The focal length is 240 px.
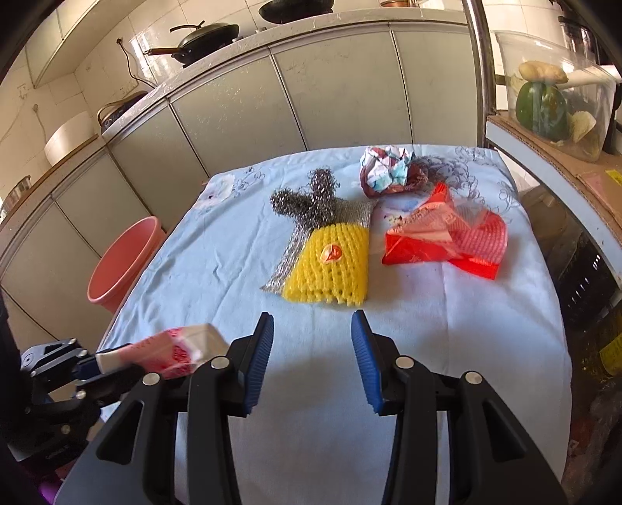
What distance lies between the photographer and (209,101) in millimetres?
632

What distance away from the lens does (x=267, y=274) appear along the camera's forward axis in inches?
8.94

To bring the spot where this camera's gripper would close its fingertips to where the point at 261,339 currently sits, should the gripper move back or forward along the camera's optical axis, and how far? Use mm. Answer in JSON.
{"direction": "back", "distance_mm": 32}

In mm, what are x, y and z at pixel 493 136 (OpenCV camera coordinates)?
(311, -205, 281)

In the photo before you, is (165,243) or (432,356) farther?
(165,243)

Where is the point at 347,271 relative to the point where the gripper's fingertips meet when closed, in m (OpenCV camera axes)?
(0.024, -0.026, 0.037)

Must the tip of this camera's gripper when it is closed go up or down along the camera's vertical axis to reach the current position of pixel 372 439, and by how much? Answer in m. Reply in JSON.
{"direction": "down", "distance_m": 0.073}

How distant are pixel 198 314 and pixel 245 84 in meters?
0.732

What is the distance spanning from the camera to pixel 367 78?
0.602m

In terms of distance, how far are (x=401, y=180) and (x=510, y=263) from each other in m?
0.132

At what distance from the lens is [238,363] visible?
8.0 centimetres

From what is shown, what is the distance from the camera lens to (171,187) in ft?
2.823

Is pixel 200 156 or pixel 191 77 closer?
pixel 191 77

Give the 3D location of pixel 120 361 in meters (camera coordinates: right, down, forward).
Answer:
(-0.115, 0.063, 0.099)

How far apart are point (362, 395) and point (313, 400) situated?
0.032 metres

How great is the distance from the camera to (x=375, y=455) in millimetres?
100

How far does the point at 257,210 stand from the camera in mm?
308

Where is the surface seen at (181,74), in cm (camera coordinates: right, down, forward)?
(-42.7, -60.0, 52.8)

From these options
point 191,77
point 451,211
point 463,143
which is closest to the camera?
point 451,211

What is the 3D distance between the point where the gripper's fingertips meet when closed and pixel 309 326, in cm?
5.1

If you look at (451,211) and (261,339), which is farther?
(451,211)

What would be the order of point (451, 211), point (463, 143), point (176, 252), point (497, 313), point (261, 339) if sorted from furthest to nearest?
point (463, 143) → point (176, 252) → point (451, 211) → point (497, 313) → point (261, 339)

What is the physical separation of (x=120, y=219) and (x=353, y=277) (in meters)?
1.015

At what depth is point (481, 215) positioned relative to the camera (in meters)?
0.142

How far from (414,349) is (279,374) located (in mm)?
96

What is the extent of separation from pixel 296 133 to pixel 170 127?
18.73 inches

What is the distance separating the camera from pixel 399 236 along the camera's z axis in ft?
0.565
